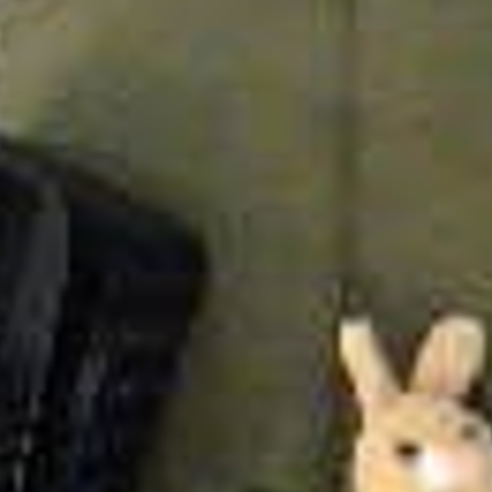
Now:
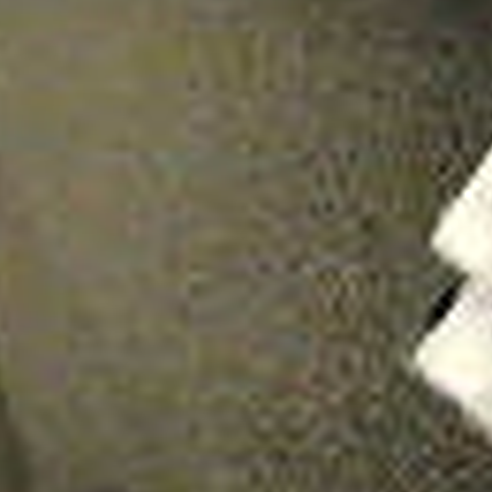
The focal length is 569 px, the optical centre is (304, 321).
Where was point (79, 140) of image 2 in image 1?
[464, 149]
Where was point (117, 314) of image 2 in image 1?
[465, 235]
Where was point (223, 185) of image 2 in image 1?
out of view
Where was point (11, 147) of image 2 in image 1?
[410, 133]
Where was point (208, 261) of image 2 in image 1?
out of view
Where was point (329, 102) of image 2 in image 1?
out of view
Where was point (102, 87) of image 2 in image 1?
[485, 131]
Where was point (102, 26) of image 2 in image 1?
out of view
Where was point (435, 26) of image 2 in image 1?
out of view
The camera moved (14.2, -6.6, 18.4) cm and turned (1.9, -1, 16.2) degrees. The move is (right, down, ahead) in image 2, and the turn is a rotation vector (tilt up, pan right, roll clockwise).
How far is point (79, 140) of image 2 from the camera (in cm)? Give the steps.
Match in image 1: (464, 149)
Lens distortion: too large to triangulate
Depth ≈ 16.1 cm
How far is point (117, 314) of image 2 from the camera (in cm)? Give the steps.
Match in image 1: (465, 235)
Lens distortion: too large to triangulate
Depth ≈ 15.9 cm
